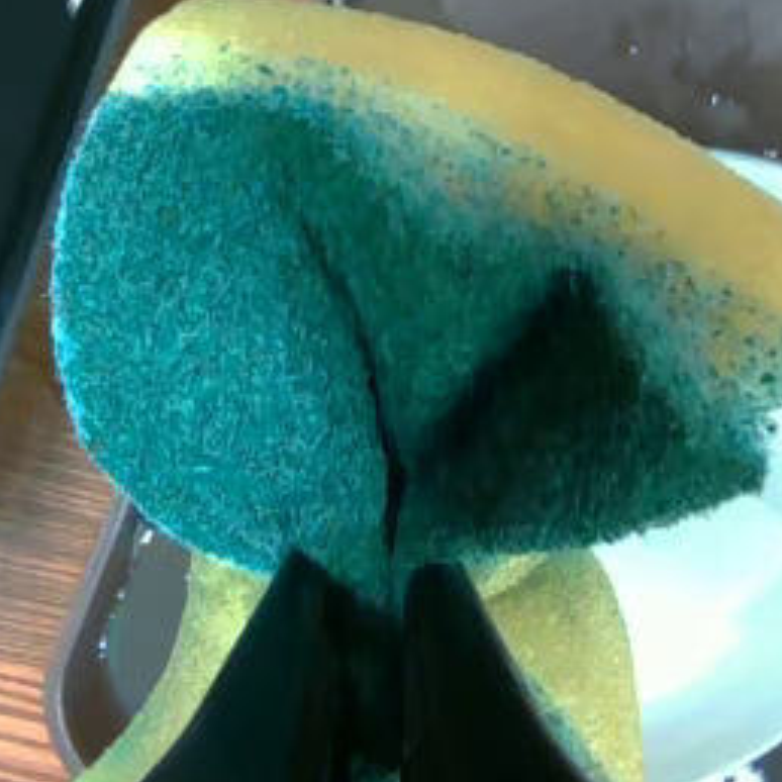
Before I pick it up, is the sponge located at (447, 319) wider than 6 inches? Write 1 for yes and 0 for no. 0
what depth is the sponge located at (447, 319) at 8.6 centimeters
